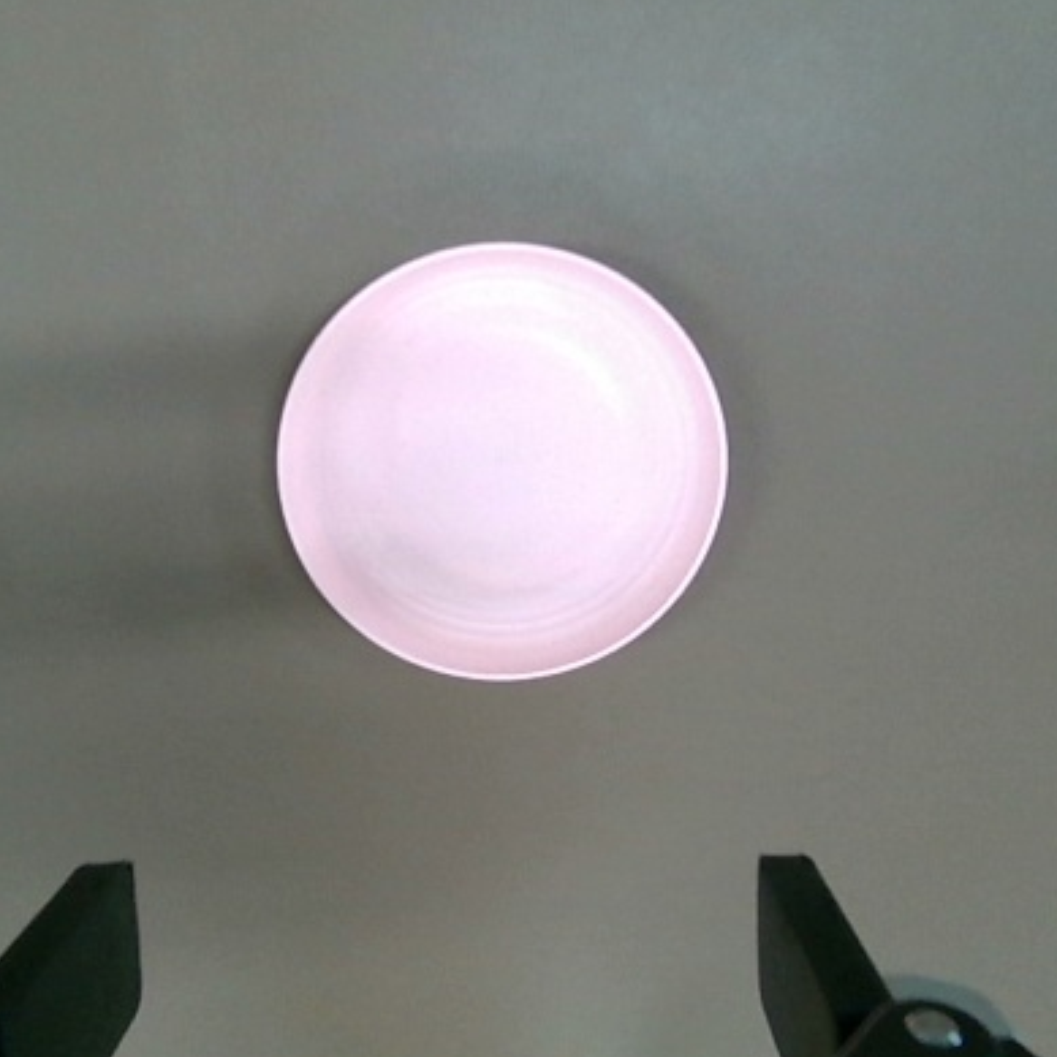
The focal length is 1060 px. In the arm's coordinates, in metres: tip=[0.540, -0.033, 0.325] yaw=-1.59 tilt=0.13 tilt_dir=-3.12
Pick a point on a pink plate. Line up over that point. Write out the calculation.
Pink plate: at (501, 460)
Where the gripper would land: (482, 449)
Offset right in the picture ≈ 0.008 m
Offset up in the picture ≈ -0.006 m
Picture right, in the arm's axes = (cos(yaw), sin(yaw)) = (cos(-1.59), sin(-1.59)) = (-0.019, -1.000)
Picture up, in the arm's axes = (-sin(yaw), cos(yaw)) = (1.000, -0.019)
Move = offset right × picture right + offset up × picture up = 0.008 × (-0.019, -1.000) + (-0.006) × (1.000, -0.019) = (-0.006, -0.008) m
Target = tip + move = (0.540, -0.033) + (-0.006, -0.008) = (0.534, -0.041) m
Length of the move = √((-0.006)² + (-0.008)²) = 0.010 m
Lined up to begin with (within 0.02 m)? 0.010 < 0.02, so yes
